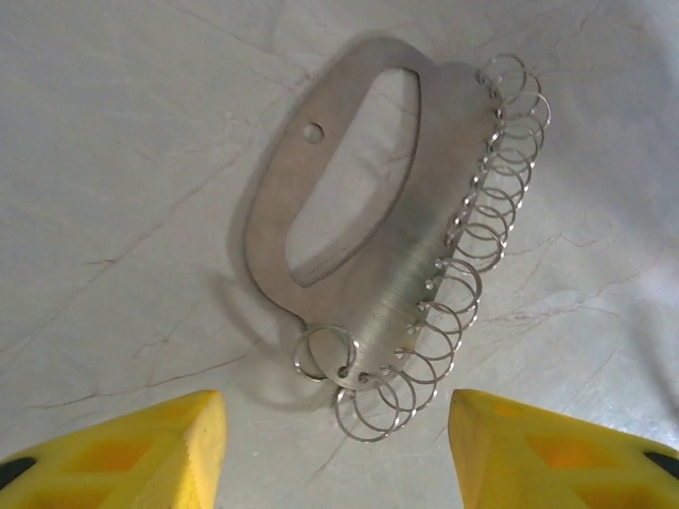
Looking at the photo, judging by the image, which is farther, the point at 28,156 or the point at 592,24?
the point at 592,24

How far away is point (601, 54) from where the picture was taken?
23.2 cm

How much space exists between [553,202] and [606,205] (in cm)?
4.1

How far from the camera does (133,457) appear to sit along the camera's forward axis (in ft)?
0.24

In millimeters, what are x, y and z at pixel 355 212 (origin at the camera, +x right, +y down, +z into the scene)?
(9, -17, 162)

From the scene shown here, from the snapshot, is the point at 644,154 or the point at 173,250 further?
the point at 644,154

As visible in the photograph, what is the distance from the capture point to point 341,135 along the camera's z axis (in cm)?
16.2

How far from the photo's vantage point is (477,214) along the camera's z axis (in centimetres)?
18.6

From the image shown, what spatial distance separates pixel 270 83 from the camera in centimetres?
15.3

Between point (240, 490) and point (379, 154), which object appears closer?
point (240, 490)

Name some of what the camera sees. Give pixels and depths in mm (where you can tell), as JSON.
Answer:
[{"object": "table", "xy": [127, 159], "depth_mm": 131}, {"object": "keyring", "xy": [414, 233]}]

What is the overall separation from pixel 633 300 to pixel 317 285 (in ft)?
0.60

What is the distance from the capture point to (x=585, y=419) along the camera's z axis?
0.659 ft

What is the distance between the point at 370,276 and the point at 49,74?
0.407 feet

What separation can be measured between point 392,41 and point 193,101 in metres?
0.09

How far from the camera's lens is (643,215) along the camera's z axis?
23.4 cm

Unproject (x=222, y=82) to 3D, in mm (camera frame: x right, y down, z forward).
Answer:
(-39, -61, 146)

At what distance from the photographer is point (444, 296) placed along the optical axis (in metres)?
0.17
